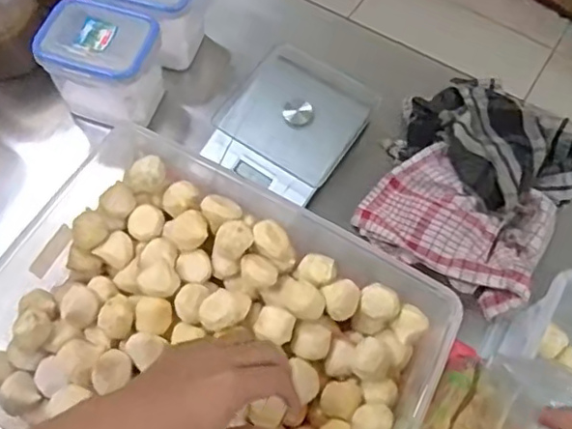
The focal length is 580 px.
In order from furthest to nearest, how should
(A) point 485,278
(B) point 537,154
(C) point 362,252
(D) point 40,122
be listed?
(D) point 40,122 > (B) point 537,154 > (A) point 485,278 > (C) point 362,252

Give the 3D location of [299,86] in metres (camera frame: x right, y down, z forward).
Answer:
(0.014, -0.151, 0.672)

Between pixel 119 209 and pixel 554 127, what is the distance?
507mm

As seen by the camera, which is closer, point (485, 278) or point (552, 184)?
point (485, 278)

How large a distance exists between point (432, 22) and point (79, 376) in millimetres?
1681

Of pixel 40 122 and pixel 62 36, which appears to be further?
pixel 40 122

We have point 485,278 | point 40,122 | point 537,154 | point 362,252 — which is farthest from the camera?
point 40,122

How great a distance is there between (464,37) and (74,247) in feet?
5.25

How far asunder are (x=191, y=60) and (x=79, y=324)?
37.2 cm

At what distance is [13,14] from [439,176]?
532mm

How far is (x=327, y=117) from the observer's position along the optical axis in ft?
2.17

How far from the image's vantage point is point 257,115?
67.2 centimetres

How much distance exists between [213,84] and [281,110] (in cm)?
18.0

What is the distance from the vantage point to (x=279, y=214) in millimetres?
647

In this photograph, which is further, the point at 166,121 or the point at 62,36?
the point at 166,121

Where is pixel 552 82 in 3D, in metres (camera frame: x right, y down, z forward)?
(0.781, -0.393, 1.751)

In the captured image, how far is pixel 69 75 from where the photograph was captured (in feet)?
1.96

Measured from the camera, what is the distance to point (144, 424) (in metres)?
0.39

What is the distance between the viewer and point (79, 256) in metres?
0.56

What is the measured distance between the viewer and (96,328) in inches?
20.36

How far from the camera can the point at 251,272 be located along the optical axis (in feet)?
1.71

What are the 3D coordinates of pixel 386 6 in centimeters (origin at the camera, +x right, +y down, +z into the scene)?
(32.2, -67.3, 185.6)

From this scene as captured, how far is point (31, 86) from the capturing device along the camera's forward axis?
73.4 centimetres
